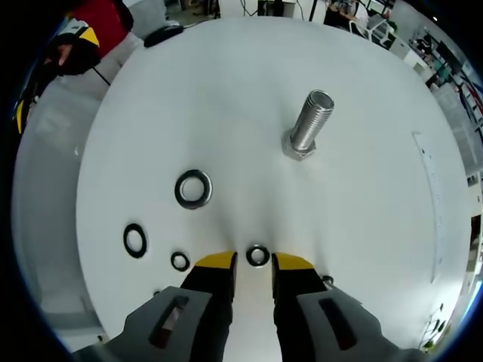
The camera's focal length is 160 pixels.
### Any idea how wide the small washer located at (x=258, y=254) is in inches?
0.7 inches

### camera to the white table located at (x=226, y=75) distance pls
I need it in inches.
6.8 inches

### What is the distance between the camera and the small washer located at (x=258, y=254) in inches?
4.8 inches

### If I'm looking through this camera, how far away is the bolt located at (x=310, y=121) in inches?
3.8 inches

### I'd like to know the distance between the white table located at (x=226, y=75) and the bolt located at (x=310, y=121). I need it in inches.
5.7 inches

